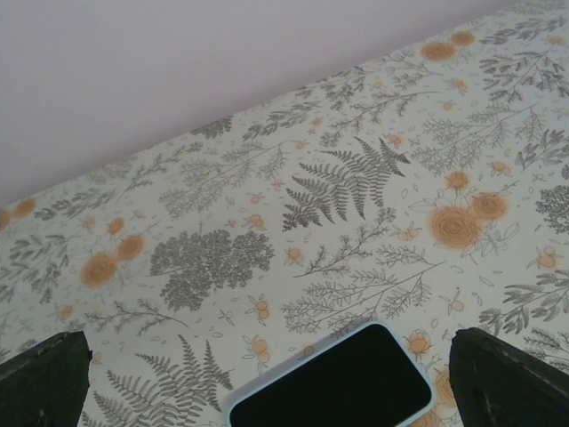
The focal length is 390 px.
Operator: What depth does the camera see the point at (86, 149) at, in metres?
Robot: 0.469
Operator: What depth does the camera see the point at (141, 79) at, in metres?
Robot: 0.426
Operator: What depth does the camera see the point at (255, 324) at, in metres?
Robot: 0.347
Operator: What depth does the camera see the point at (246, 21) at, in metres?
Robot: 0.420
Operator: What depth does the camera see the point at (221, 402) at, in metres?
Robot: 0.315
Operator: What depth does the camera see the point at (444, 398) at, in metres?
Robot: 0.298
